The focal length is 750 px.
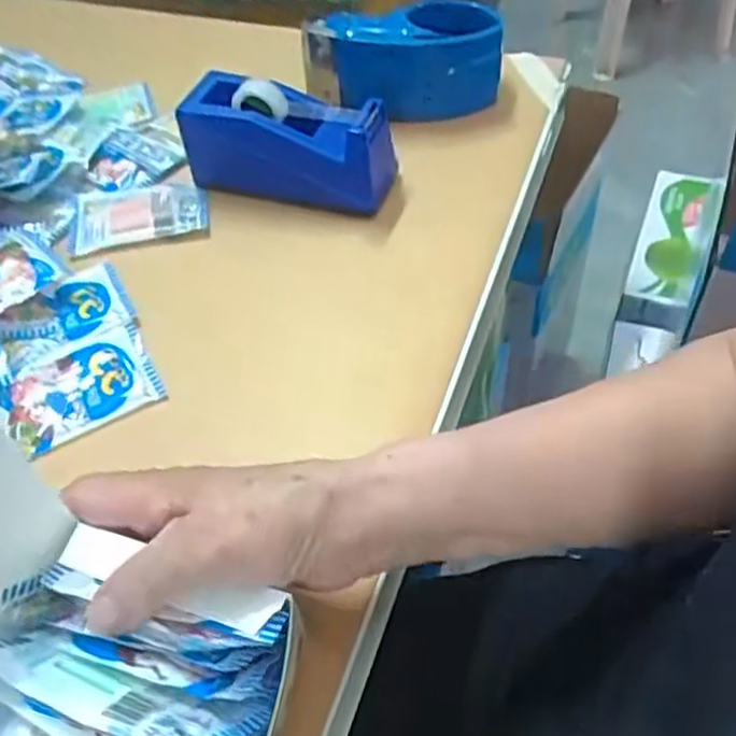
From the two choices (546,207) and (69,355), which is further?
(546,207)

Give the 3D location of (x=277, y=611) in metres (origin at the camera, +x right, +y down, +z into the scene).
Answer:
(-0.036, 0.097, 0.296)

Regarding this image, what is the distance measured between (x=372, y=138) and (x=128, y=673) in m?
0.363

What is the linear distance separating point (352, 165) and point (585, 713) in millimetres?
363

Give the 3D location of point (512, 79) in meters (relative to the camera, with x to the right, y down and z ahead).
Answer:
(0.122, -0.243, 0.627)

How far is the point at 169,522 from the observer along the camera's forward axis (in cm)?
29.8

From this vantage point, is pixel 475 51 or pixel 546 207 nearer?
pixel 475 51

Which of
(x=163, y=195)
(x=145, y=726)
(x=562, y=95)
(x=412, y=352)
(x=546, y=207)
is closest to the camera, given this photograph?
(x=145, y=726)

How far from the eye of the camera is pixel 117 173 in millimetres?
593

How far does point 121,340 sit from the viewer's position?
47.4 cm

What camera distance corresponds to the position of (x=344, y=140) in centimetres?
50.4

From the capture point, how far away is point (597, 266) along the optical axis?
151.6 centimetres

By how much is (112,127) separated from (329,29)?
0.649 feet

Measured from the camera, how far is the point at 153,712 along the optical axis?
0.265 meters

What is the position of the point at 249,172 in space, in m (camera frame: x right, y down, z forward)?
(-0.087, -0.143, 0.545)

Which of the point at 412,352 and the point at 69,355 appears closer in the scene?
the point at 69,355

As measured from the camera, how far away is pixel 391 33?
0.578 m

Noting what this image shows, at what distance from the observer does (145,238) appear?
0.537m

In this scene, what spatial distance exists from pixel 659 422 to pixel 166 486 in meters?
0.222

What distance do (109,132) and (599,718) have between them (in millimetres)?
551

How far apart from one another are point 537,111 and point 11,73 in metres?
0.480

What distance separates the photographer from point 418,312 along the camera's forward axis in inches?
28.60

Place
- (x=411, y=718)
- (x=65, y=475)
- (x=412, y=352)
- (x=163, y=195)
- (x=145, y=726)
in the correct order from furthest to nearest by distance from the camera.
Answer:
1. (x=412, y=352)
2. (x=163, y=195)
3. (x=411, y=718)
4. (x=65, y=475)
5. (x=145, y=726)
